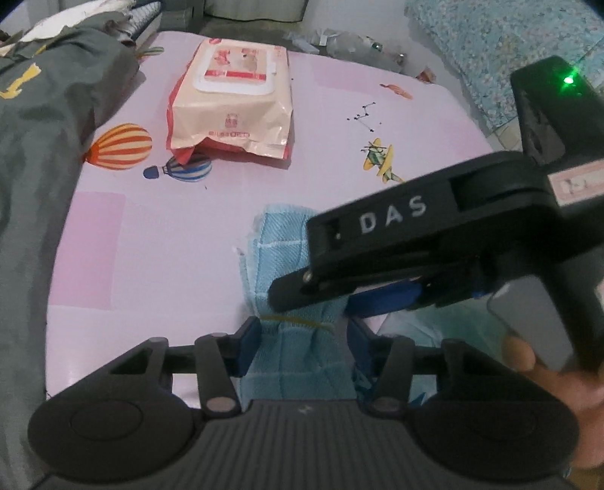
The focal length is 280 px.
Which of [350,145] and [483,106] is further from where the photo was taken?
[483,106]

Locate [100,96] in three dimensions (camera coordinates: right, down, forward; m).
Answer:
(-0.201, -0.156, 0.186)

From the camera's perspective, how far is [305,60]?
377 millimetres

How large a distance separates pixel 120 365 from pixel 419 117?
0.457 metres

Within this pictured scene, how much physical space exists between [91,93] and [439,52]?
1714mm

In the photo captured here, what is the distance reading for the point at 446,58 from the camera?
1.112 meters

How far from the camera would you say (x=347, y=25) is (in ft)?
4.728

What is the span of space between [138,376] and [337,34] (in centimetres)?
202.3

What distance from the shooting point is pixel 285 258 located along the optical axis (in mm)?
170

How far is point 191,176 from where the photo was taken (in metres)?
0.224

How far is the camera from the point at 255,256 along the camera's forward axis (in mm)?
172

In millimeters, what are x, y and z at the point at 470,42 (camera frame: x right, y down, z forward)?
(814, -1057, 904)

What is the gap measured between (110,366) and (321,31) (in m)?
2.119

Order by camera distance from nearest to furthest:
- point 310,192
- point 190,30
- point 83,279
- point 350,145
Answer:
1. point 83,279
2. point 310,192
3. point 350,145
4. point 190,30

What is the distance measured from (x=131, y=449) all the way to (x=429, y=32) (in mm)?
1881

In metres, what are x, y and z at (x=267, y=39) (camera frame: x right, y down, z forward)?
(-0.240, -1.358, 1.372)

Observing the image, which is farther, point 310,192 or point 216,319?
point 310,192

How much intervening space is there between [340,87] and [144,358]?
0.404m

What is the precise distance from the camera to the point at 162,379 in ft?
0.229

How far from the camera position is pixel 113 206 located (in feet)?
0.609

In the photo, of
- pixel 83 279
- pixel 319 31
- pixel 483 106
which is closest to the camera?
pixel 83 279

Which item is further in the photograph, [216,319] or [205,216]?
[205,216]

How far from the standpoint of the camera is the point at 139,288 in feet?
0.559
